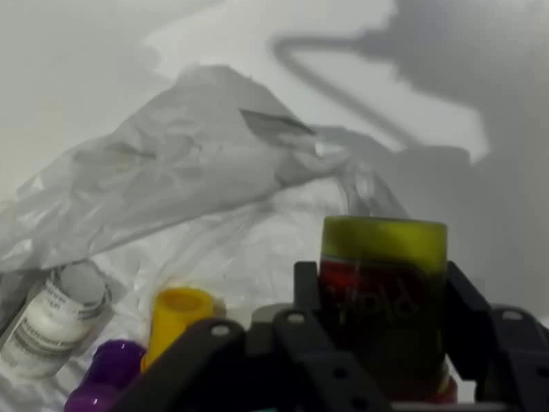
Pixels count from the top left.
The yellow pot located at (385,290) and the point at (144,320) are 23.5 centimetres apart.
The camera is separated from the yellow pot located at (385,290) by 14.7 centimetres.
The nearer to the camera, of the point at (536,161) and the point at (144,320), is the point at (536,161).
